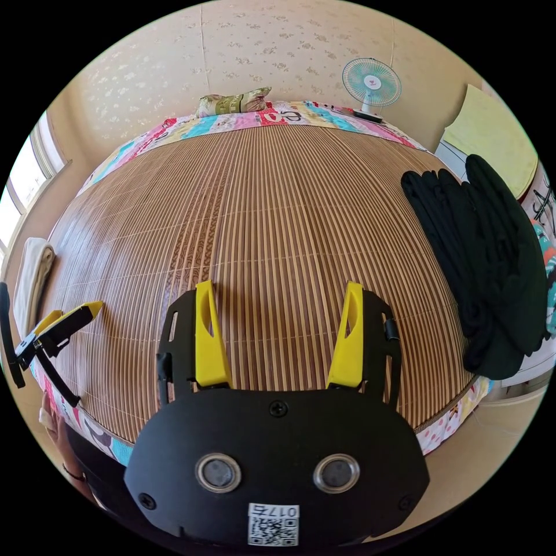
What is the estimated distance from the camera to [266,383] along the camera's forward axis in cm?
13.7

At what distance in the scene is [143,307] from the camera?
16.6 centimetres

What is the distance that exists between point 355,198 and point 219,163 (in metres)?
0.310

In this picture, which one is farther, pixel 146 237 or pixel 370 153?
pixel 370 153

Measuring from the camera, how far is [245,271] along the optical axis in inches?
7.34

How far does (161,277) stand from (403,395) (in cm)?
33.1

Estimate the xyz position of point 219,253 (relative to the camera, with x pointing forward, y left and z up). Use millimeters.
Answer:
(198, 76, 40)

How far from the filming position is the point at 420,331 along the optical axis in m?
0.156

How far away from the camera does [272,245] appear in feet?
0.664

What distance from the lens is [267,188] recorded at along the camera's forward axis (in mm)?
255

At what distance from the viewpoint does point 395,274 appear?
18.8cm

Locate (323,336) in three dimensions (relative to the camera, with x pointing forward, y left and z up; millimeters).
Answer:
(157, -44, -52)

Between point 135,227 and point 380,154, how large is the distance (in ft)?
2.212

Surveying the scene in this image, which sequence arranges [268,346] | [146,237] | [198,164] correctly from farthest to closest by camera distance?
[198,164] > [146,237] > [268,346]

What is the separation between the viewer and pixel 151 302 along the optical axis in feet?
0.556

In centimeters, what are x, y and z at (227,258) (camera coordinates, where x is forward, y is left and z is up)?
(19.5, 6.3, 3.3)

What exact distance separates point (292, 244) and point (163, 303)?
178 mm

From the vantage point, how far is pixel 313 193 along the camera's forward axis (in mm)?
251

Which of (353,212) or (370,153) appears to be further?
(370,153)

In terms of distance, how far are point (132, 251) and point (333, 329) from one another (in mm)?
318

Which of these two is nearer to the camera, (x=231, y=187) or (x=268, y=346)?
(x=268, y=346)

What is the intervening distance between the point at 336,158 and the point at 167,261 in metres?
0.423

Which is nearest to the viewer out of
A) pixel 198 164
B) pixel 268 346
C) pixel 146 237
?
pixel 268 346
